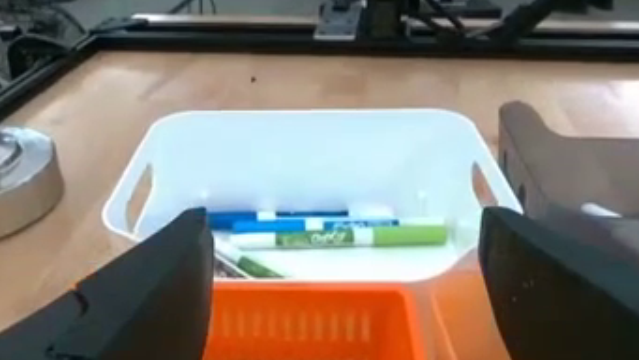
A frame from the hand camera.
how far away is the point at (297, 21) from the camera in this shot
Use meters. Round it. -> The camera is 0.79 m from the point at (297, 21).
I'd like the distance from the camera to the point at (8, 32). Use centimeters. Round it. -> It's 240 cm away.
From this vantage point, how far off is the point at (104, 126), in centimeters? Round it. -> Depth: 56 cm.
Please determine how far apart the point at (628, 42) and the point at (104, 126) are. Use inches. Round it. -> Just about 23 in.
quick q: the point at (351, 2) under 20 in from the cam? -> No.
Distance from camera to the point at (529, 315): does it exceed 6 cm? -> Yes.
